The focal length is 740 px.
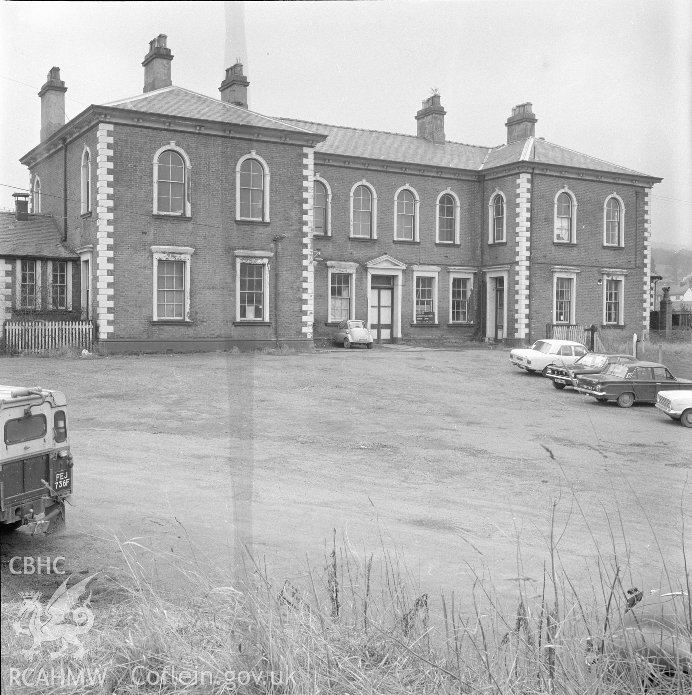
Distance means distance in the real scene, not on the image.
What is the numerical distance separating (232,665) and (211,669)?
9 centimetres

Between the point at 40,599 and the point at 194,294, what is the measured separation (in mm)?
21072

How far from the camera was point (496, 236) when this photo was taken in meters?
35.6

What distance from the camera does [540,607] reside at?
531cm

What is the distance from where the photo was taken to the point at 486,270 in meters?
35.8

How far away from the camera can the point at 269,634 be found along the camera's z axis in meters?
3.37

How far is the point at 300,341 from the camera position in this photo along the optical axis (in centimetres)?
2789

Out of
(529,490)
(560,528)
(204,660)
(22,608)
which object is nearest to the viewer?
(204,660)

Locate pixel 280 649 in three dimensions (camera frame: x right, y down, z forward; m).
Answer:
(-0.30, 1.38, 3.40)

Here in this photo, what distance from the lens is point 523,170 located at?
34000mm

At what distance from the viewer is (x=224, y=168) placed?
1016 inches

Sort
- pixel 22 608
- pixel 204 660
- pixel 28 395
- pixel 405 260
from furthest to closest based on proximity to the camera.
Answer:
pixel 405 260, pixel 28 395, pixel 22 608, pixel 204 660

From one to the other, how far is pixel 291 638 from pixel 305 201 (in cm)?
2531

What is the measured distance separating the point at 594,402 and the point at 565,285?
16198mm

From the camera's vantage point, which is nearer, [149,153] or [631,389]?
[631,389]

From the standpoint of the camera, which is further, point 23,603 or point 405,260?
point 405,260

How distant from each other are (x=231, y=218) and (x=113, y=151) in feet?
16.1

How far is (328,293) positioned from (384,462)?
21084 millimetres

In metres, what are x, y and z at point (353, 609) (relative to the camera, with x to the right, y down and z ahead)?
(0.04, 1.41, 4.01)

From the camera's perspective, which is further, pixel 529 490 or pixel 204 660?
pixel 529 490

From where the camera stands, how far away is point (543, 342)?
991 inches

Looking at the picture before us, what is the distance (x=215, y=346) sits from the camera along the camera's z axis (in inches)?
1033

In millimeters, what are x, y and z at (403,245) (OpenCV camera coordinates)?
(2627, -4690, 34219)
